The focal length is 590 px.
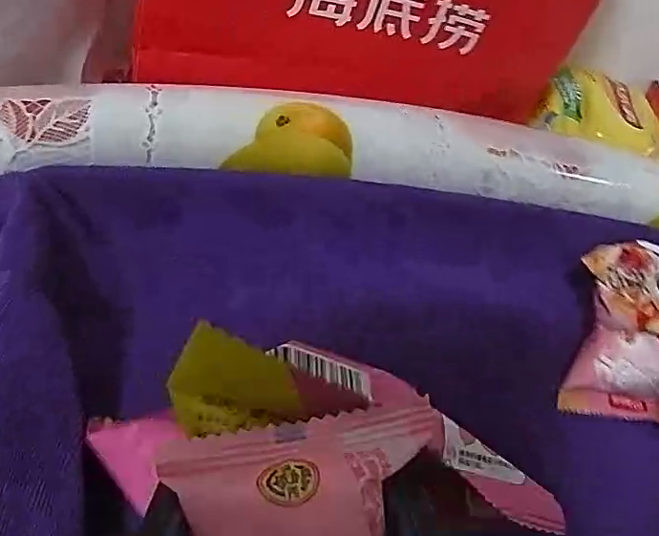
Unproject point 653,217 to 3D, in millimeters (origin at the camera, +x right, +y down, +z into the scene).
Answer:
(192, -35, 310)

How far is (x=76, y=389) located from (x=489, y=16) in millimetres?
243

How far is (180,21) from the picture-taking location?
0.241 metres

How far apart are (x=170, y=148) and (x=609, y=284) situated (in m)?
0.196

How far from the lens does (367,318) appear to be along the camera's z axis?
0.241 meters

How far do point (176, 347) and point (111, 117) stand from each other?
0.294ft

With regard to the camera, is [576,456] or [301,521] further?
[576,456]

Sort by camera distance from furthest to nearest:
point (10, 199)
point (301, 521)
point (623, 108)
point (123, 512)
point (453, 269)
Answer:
point (623, 108)
point (453, 269)
point (10, 199)
point (123, 512)
point (301, 521)

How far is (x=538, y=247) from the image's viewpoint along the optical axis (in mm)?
281

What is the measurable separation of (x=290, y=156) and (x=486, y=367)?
120 millimetres

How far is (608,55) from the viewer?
435 mm

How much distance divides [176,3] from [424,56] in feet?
0.397

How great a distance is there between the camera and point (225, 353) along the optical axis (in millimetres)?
144

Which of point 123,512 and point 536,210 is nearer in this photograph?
point 123,512

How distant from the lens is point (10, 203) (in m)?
0.183

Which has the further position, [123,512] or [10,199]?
[10,199]

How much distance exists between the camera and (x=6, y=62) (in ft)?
0.697

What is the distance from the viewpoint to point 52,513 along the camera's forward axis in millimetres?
129

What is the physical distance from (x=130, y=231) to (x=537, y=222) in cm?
19.0

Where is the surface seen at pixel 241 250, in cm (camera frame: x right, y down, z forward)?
(-3.5, -0.7, 23.5)

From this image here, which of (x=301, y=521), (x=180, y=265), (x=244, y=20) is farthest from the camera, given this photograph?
(x=244, y=20)

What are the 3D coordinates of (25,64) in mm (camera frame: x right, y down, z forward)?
(-130, -93, 222)

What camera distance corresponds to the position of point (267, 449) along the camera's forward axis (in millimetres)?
104
